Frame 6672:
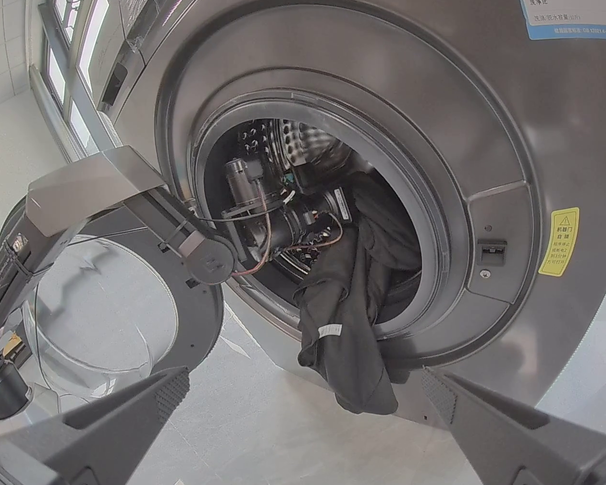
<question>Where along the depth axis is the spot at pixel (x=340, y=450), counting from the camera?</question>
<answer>around 43.5 cm</answer>
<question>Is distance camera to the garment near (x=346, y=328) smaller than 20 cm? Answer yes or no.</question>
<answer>no</answer>
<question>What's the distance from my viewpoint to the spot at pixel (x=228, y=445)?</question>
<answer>around 51.3 cm</answer>
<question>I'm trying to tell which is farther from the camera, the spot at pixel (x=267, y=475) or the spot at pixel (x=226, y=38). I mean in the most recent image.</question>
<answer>the spot at pixel (x=267, y=475)</answer>
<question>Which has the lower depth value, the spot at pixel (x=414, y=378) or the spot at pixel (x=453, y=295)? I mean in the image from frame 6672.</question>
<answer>the spot at pixel (x=453, y=295)</answer>
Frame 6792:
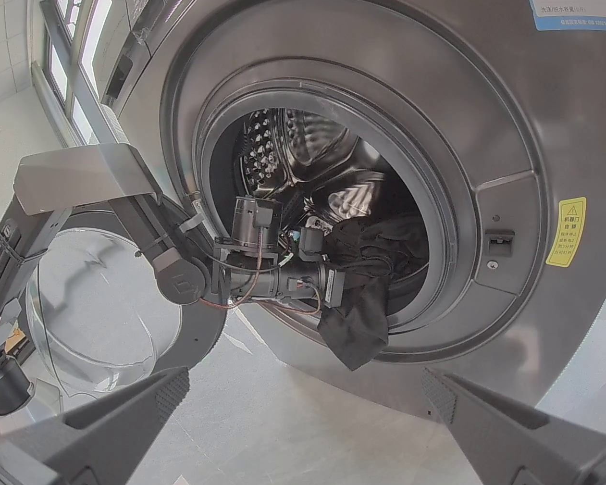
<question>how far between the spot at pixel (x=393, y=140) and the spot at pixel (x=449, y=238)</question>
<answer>around 8.6 cm</answer>
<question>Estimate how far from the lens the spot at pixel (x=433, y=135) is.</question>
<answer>around 14.1 cm</answer>
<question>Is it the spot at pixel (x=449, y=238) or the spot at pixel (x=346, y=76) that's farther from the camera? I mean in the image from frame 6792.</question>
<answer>the spot at pixel (x=449, y=238)</answer>
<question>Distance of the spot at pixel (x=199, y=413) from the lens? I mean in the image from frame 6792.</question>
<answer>around 61.8 cm</answer>
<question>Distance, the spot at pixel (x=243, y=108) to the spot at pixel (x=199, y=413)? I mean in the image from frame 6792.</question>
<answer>around 79.1 cm</answer>
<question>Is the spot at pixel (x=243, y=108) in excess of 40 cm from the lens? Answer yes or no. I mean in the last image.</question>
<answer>no</answer>
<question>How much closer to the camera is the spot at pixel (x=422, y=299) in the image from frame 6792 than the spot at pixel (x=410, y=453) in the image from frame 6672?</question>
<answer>14.5 cm</answer>
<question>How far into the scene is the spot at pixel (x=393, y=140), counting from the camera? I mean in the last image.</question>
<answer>around 15.5 cm</answer>
